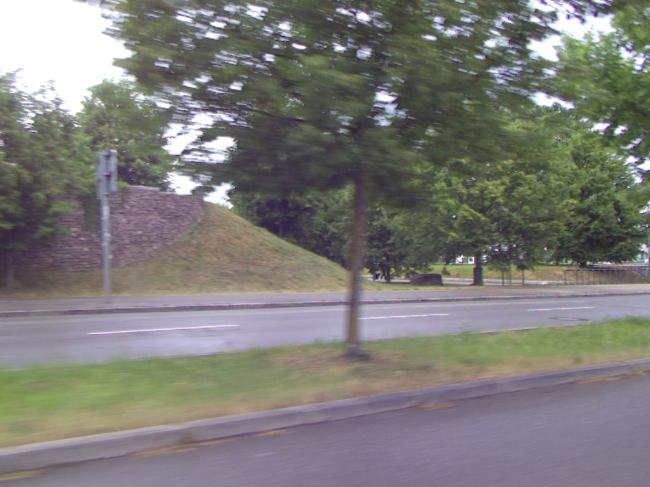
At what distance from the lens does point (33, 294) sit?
15.4 meters

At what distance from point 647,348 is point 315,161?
19.8ft

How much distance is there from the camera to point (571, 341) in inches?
392

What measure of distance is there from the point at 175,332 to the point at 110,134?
21166 mm

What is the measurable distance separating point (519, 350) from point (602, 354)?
1.07 m

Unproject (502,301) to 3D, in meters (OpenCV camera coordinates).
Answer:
(5.01, 1.62, 18.80)

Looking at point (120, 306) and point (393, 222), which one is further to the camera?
point (393, 222)

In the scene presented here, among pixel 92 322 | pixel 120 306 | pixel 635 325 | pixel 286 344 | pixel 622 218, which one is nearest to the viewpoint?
pixel 286 344

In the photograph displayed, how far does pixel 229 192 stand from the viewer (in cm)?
741

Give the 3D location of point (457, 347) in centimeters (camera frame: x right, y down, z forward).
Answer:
(174, 134, 871)

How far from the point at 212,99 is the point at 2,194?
35.3ft

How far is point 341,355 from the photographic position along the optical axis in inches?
293

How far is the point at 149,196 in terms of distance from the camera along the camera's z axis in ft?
70.8

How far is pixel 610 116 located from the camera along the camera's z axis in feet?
46.6

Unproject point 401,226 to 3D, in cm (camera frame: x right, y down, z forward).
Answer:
(356, -79, 3082)

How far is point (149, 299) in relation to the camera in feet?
48.7

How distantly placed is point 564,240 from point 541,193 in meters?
13.6

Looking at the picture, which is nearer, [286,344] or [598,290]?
[286,344]

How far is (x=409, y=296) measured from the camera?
19.7 meters

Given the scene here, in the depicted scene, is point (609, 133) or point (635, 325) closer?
point (635, 325)

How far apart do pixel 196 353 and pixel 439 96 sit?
406 centimetres

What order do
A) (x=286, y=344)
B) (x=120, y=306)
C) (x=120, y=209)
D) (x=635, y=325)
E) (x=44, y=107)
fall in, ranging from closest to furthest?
1. (x=286, y=344)
2. (x=635, y=325)
3. (x=120, y=306)
4. (x=44, y=107)
5. (x=120, y=209)

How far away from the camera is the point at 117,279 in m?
19.2
